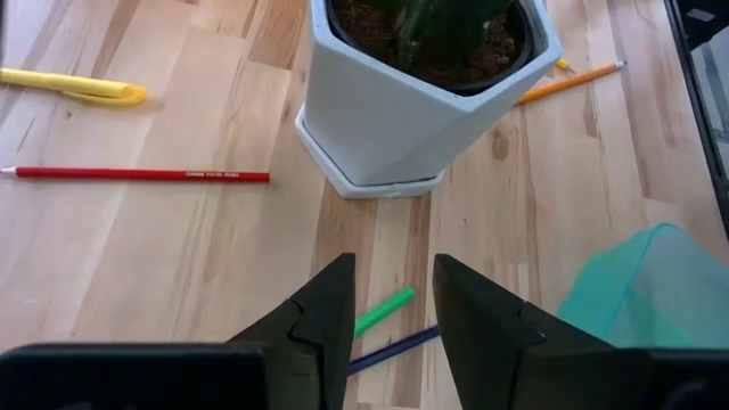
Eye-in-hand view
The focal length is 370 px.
1. Which has the larger distance to the camera, the dark pencil @ (393, 346) or the surface at (419, 22)?
dark pencil @ (393, 346)
2. Distance of the green pen @ (382, 310) from camera < 0.2 meters? Return a boolean.
false
3. Checking: how far is the surface at (72, 119) from my camera right now in meters? Number only.
0.260
4. If I'm looking through this camera, how far away is the surface at (257, 140) in meters? Number only.
0.287
5. Does the camera see the surface at (638, 40) from a shorter distance than the surface at (220, 137)? Return a boolean.
false
6. What distance separates the surface at (65, 59) from the camera in meters? Number only.
0.274
7. how far apart the surface at (419, 22) and the dark pencil @ (393, 346)
Measure in meters. Number only.
0.201
8. How far is the surface at (179, 107) from me, looking through this camera in meters? Number only.
0.282
